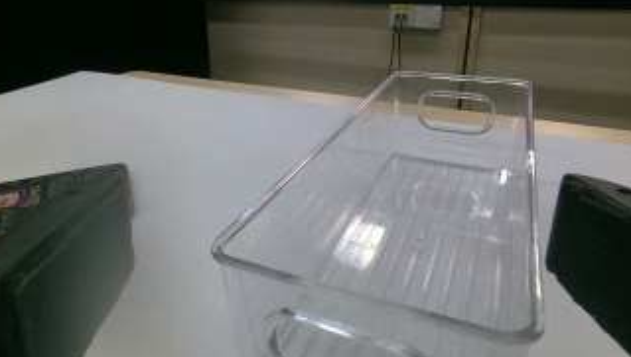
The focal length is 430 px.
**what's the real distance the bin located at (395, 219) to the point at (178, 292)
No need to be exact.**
around 6 inches

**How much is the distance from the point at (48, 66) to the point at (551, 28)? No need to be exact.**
around 65 inches

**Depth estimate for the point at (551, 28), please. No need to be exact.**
around 52 inches

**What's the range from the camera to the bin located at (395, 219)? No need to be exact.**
around 11 inches

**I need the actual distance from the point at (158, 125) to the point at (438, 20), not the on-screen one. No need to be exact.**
around 47 inches

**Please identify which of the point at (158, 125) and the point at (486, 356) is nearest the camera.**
the point at (486, 356)

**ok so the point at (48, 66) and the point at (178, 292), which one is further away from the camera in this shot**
the point at (48, 66)

